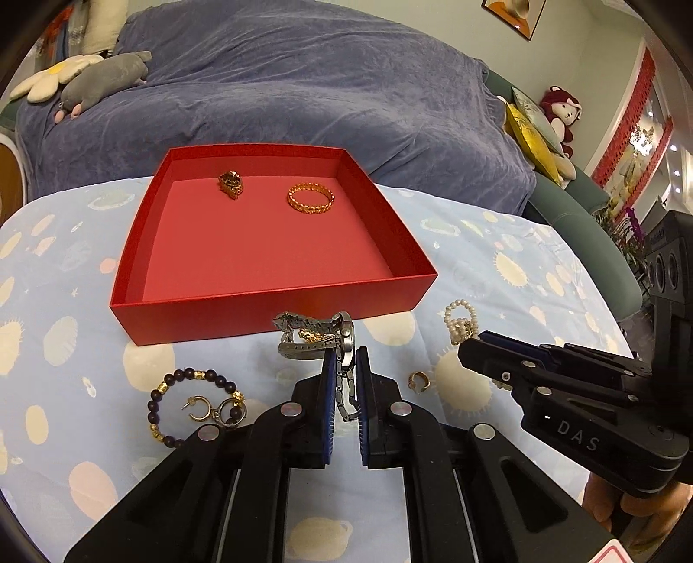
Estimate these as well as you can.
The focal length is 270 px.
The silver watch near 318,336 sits 13.0 centimeters from the camera.
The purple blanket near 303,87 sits 75.9 centimeters from the camera.
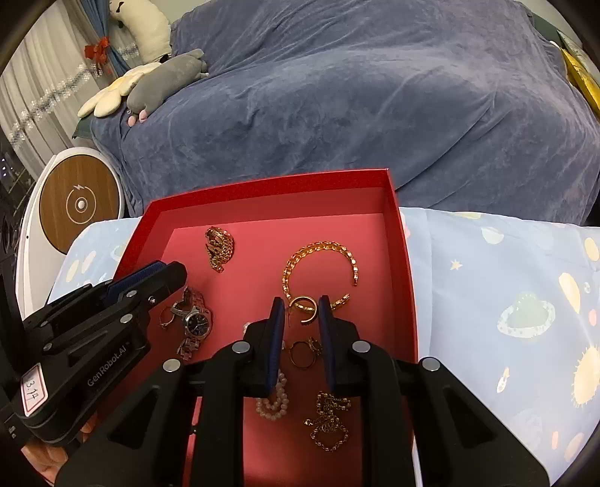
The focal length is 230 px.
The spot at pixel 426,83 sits 40.4 centimeters from the camera.
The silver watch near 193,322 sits 16.1 centimeters from the camera.
